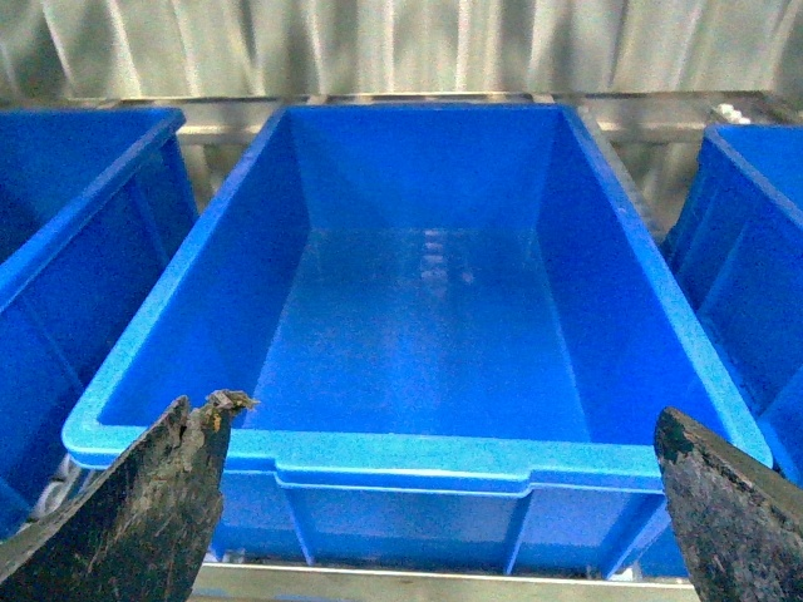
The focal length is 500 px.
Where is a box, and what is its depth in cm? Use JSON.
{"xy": [414, 453], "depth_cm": 24.0}
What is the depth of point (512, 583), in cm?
32.9
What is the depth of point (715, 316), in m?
0.522
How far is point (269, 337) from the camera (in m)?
0.545
